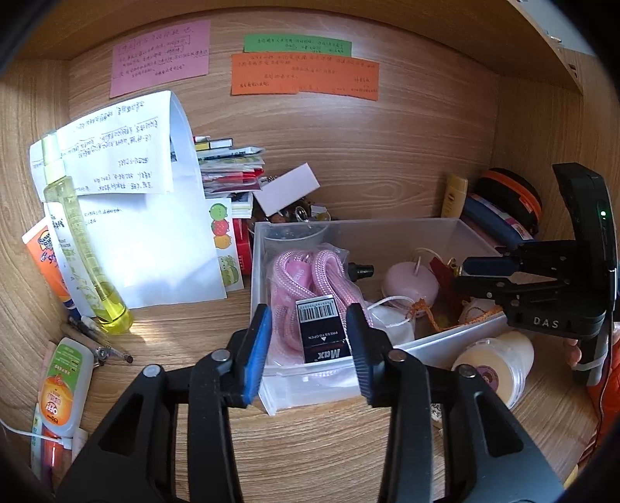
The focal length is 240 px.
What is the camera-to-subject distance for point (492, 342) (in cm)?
12.7

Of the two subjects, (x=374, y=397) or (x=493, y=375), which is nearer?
(x=374, y=397)

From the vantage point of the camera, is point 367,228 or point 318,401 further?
point 367,228

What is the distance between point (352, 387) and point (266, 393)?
0.062m

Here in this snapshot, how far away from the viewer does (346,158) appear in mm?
339

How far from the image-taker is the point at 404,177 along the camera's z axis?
37.9cm

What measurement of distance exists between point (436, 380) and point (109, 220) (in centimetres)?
27.5

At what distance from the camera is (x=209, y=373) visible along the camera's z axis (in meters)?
0.066

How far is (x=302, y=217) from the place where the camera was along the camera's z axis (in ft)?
0.929

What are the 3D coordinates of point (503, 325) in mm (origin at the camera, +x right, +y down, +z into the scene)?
(163, 64, 143)

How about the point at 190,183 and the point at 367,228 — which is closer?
the point at 190,183

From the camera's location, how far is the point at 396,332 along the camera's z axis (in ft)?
0.533

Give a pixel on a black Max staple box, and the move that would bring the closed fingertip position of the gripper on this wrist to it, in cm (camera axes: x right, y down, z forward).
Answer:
(322,333), offset (0.8, 1.6, 0.9)

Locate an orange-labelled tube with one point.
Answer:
(62, 383)

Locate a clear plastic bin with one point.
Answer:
(395, 232)

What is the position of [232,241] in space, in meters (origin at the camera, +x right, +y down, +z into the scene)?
(-0.080, -0.009, 0.238)

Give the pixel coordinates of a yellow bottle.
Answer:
[83,248]

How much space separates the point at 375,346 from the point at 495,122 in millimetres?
564

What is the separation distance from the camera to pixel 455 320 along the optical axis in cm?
21.8

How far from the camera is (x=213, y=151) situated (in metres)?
0.227

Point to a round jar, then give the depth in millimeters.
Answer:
[492,368], 119 millimeters

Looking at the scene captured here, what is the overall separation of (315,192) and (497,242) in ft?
1.080
